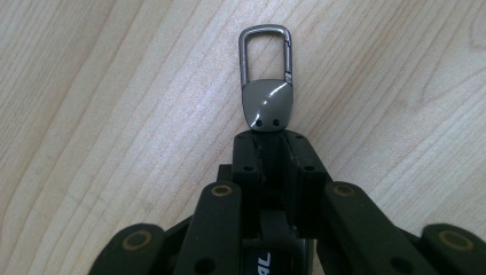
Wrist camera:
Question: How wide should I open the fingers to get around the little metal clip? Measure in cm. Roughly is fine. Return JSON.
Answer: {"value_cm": 2}

